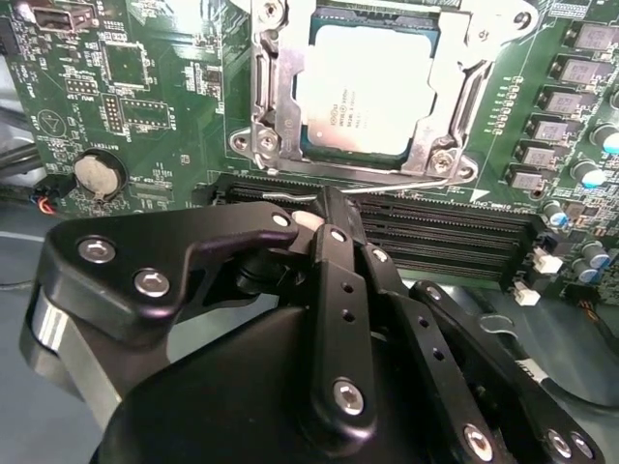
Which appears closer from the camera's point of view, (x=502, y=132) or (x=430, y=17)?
(x=430, y=17)

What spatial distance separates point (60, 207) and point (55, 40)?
0.278ft

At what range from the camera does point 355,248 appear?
126 millimetres

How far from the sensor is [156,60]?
147 millimetres

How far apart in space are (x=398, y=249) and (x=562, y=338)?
0.281ft

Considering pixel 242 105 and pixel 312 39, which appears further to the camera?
pixel 242 105

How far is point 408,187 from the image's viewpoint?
0.540 feet

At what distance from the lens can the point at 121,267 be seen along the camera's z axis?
70 millimetres

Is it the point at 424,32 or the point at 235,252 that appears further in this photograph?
the point at 424,32

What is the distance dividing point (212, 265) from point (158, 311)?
0.093ft

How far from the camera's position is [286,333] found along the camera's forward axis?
0.263ft

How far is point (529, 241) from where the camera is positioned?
16.4 centimetres

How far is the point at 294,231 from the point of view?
4.35 inches

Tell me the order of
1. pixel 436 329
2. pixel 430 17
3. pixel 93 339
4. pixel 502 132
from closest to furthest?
pixel 93 339, pixel 436 329, pixel 430 17, pixel 502 132

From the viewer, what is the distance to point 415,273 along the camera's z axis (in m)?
0.193

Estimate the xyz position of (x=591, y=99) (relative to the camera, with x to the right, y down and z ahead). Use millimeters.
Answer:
(102, -47, 137)

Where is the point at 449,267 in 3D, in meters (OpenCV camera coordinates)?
(0.069, 0.018, 0.188)

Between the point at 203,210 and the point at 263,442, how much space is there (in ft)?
0.191

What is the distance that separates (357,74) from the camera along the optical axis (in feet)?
0.442

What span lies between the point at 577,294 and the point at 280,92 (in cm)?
17.5

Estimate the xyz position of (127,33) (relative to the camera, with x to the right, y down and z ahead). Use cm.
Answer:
(-6.8, -7.4, 14.3)

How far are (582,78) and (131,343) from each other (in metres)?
0.155

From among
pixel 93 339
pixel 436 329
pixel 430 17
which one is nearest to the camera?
pixel 93 339
